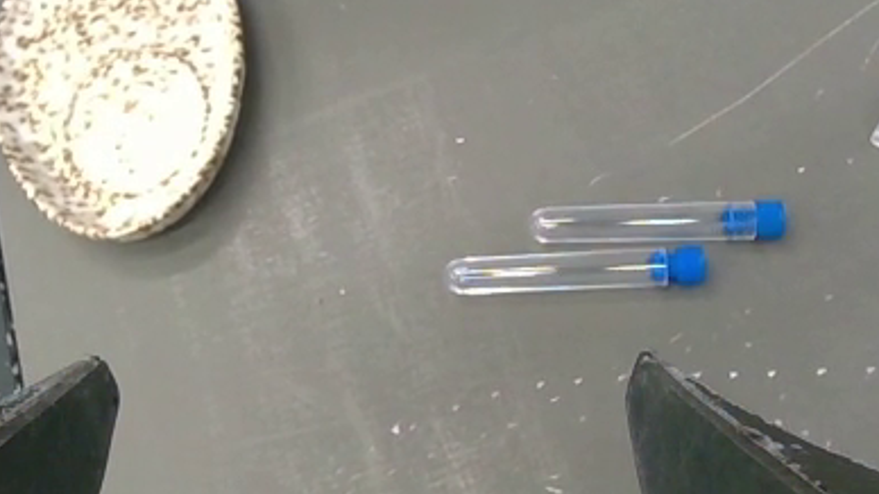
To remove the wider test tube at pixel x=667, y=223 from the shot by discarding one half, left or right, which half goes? right
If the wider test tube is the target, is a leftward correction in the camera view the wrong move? yes
